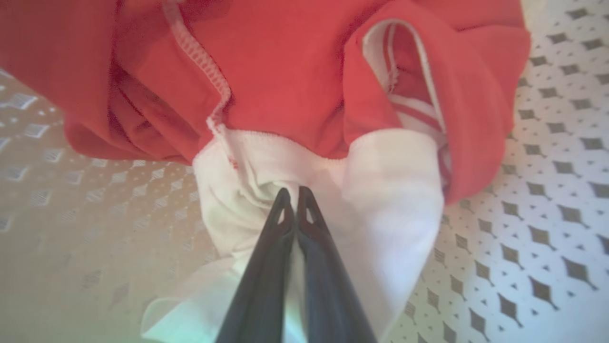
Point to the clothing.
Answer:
(285, 85)

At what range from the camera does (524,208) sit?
3.97 inches

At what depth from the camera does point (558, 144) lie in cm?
9.9

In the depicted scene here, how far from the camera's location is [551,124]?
10.4 cm

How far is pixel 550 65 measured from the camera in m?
0.110

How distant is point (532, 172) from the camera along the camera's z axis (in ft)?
0.343
